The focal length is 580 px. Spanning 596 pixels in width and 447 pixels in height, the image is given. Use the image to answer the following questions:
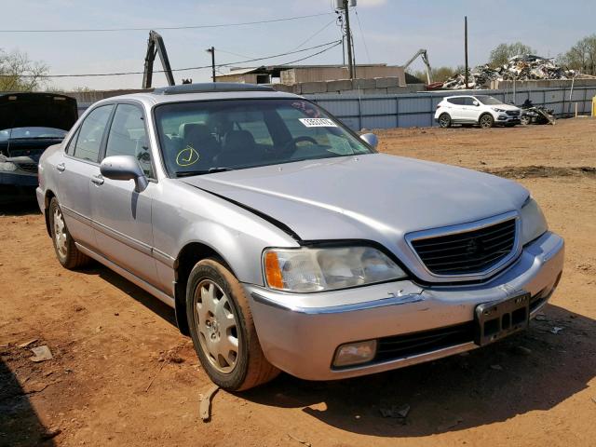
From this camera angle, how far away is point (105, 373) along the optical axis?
3.51m

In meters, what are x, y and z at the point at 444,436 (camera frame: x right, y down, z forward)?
(0.67, 0.97, 2.67)

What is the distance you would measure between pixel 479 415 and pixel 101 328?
107 inches

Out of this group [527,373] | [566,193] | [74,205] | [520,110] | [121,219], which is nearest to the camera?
[527,373]

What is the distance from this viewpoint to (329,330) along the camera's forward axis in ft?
8.33

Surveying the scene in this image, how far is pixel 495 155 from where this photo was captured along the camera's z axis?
15.0m

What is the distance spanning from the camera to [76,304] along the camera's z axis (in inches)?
189

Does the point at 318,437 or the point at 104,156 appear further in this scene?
the point at 104,156

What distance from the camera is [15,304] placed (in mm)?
4871

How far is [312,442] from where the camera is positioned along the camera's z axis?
268cm

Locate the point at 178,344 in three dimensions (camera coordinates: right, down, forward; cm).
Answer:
(-80, 81, 389)

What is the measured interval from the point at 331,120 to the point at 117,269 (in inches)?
80.2

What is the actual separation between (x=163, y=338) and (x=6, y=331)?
1.21 meters

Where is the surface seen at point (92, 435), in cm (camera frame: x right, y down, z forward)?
(-101, 104, 286)

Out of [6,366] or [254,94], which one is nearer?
[6,366]

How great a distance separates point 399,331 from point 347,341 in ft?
0.79

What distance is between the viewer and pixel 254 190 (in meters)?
3.24

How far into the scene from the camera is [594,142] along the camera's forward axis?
18.0 m

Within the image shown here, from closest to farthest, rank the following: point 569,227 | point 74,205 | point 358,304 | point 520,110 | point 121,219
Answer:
1. point 358,304
2. point 121,219
3. point 74,205
4. point 569,227
5. point 520,110

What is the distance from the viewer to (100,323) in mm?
4348

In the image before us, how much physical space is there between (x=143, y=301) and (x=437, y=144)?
55.2 ft

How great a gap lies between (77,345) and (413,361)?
2.39m

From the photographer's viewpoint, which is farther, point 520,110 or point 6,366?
point 520,110
